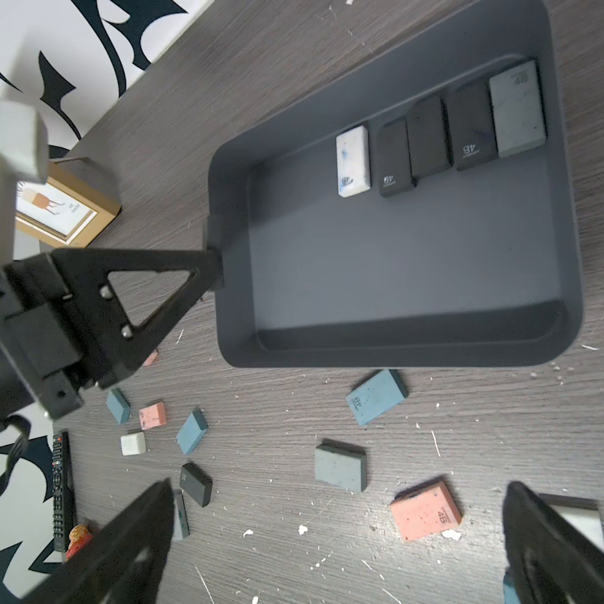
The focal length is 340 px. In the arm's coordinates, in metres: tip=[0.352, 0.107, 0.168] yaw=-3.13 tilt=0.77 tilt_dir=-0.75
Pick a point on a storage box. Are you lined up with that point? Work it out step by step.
Storage box: pixel (400, 250)
Spot straight below the gripper: (482, 395)
Gap right in the picture ≈ -0.056 m
Gap up in the picture ≈ 0.094 m
Picture right, in the arm's axes = (cos(yaw), sin(yaw)) = (cos(-3.13), sin(-3.13)) = (-1.000, -0.012)
Picture up, in the arm's axes = (-sin(yaw), cos(yaw)) = (0.012, -1.000)
Move = gap right * picture right + gap up * picture up = -0.056 * (-1.000, -0.012) + 0.094 * (0.012, -1.000) = (0.057, -0.093) m
Target = tip + move = (0.352, 0.107) + (0.057, -0.093) = (0.409, 0.014) m
Distance to move = sqrt(0.057^2 + (-0.093)^2) = 0.109 m
Lined up (within 0.02 m)? 0.109 >= 0.02, so no
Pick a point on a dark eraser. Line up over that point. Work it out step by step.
Dark eraser: pixel (395, 158)
Spot straight below the gripper: (482, 395)
Gap right in the picture ≈ -0.054 m
Gap up in the picture ≈ 0.155 m
Picture right, in the arm's axes = (cos(yaw), sin(yaw)) = (cos(-3.13), sin(-3.13)) = (-1.000, -0.012)
Picture up, in the arm's axes = (-sin(yaw), cos(yaw)) = (0.012, -1.000)
Move = gap right * picture right + gap up * picture up = -0.054 * (-1.000, -0.012) + 0.155 * (0.012, -1.000) = (0.056, -0.154) m
Target = tip + move = (0.352, 0.107) + (0.056, -0.154) = (0.408, -0.047) m
Distance to move = sqrt(0.056^2 + (-0.154)^2) = 0.164 m
Lined up to begin with (within 0.02 m)? 0.164 >= 0.02, so no
